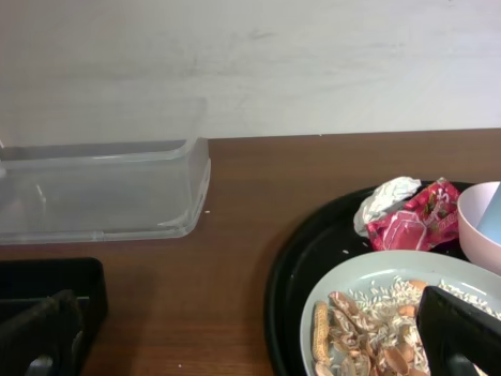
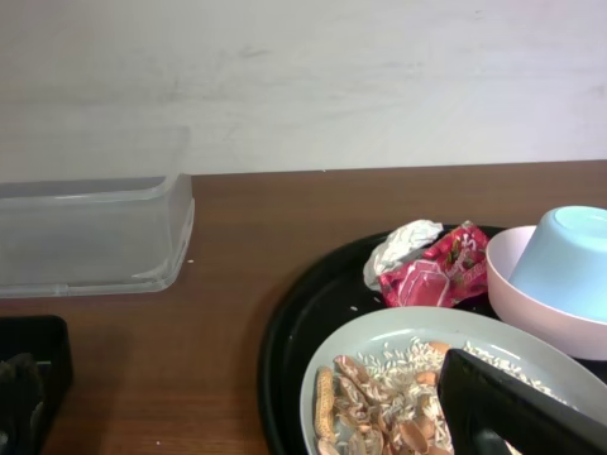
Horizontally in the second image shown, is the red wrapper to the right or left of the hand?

right

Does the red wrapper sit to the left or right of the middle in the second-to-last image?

right

